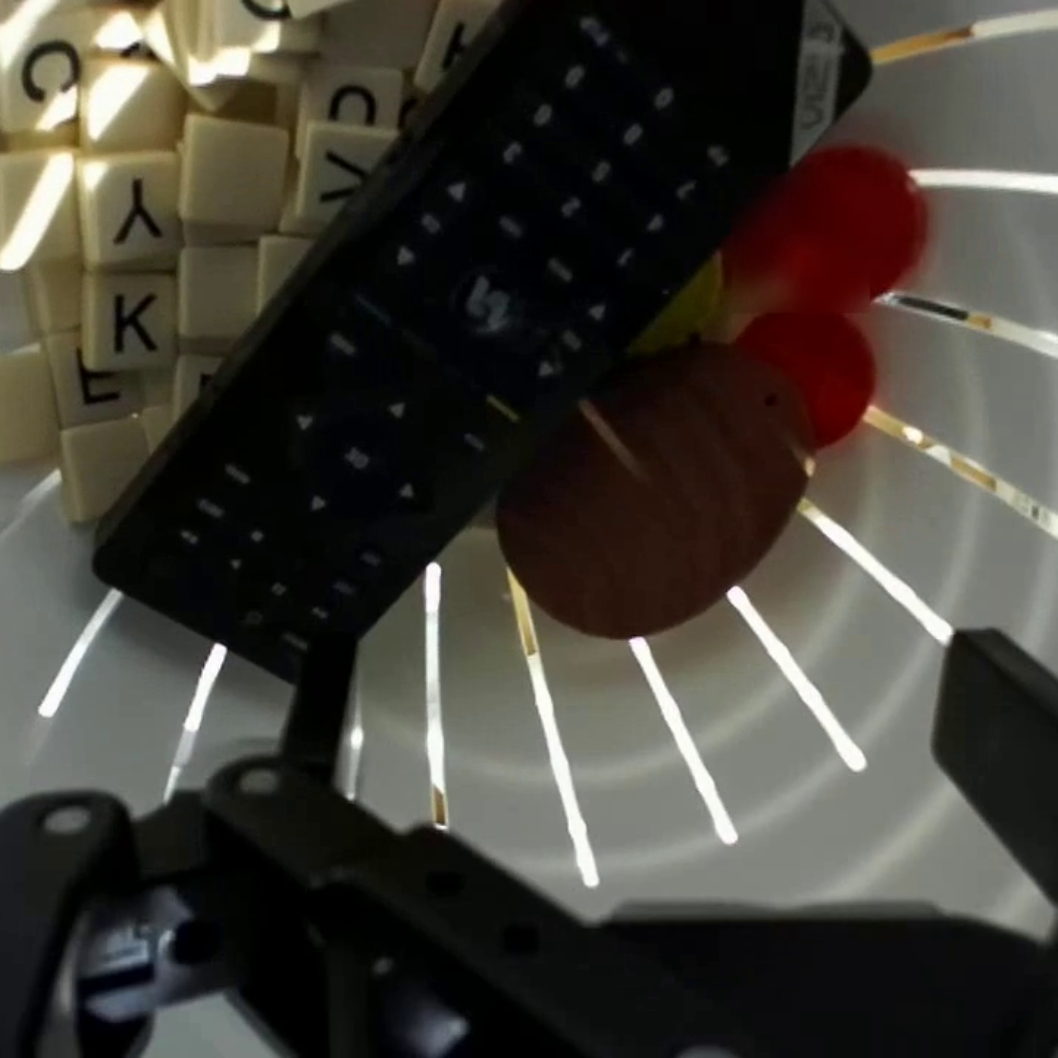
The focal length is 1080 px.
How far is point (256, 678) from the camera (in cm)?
23.5
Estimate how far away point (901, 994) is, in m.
0.09
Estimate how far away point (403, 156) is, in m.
0.18
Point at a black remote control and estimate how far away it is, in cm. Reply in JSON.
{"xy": [448, 325], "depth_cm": 19.0}
